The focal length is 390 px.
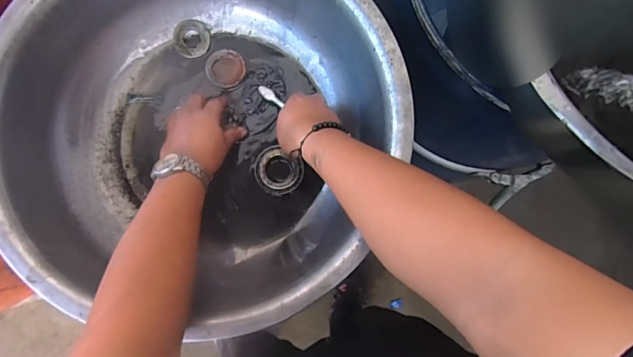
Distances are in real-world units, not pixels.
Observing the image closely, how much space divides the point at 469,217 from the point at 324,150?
0.164 m

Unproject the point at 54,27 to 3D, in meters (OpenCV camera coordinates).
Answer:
(-0.339, -0.195, 0.477)

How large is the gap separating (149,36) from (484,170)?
717 mm

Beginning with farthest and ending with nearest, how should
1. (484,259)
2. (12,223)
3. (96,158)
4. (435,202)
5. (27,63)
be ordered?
(96,158) → (27,63) → (12,223) → (435,202) → (484,259)

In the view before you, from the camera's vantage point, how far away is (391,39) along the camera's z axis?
47.9cm

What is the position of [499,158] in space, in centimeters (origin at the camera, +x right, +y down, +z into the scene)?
(39.4, -4.5, 89.6)

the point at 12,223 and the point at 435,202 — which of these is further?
the point at 12,223

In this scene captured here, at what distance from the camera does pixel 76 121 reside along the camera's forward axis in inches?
21.20

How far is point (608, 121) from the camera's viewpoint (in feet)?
1.947

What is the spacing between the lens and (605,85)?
22.97 inches

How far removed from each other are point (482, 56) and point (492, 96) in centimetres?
18.2

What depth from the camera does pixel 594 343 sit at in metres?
0.227

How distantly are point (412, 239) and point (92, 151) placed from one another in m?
0.465

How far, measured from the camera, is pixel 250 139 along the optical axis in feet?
1.932

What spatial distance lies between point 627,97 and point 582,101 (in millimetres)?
54

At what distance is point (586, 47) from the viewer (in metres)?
0.623

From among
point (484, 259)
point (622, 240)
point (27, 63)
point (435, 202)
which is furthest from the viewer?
point (622, 240)

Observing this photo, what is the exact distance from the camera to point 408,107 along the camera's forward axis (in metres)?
0.468

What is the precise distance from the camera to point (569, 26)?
625 mm

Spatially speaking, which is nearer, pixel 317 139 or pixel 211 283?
pixel 317 139

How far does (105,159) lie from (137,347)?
0.353 m

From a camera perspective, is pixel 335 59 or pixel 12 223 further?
pixel 335 59

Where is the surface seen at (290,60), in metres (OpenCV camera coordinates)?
(-0.042, -0.183, 0.607)
